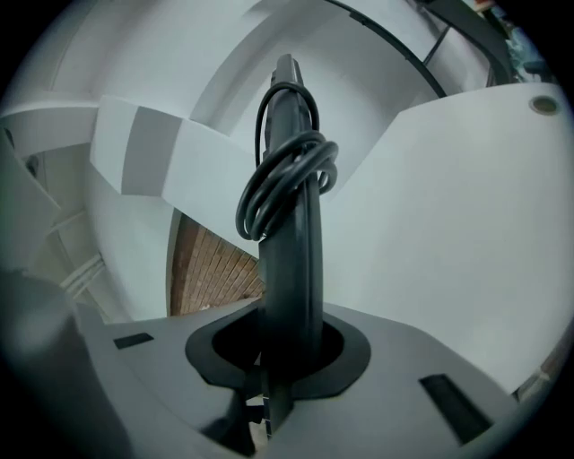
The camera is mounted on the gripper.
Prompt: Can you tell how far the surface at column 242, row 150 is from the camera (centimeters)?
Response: 45.8 cm

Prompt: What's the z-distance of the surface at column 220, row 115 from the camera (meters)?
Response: 0.515 m

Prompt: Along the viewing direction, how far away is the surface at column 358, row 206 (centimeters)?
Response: 35.7 cm

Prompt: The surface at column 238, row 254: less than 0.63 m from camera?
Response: No

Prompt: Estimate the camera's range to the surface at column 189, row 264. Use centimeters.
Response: 99.6 cm

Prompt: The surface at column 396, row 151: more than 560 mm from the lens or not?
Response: No

